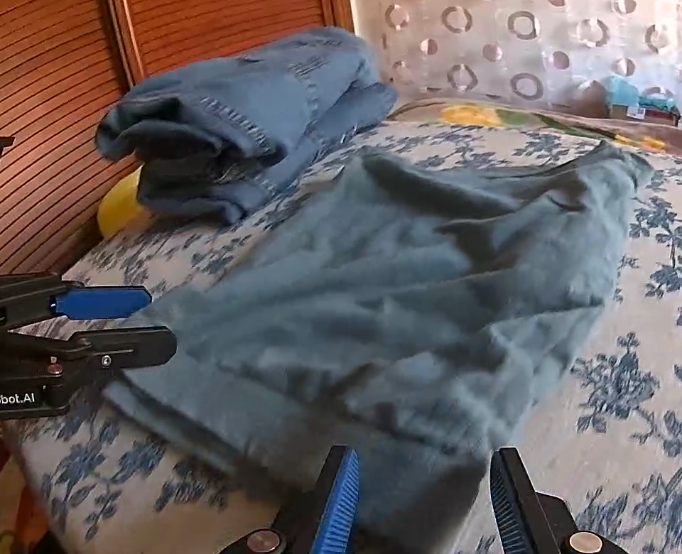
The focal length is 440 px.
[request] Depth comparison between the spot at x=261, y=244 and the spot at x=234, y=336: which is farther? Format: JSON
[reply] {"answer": "spot at x=261, y=244"}
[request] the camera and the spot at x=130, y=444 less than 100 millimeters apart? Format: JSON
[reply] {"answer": false}
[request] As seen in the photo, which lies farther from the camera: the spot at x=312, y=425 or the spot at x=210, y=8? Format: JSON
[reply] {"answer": "spot at x=210, y=8"}
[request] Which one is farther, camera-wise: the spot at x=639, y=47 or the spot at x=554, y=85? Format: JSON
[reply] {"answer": "spot at x=554, y=85"}
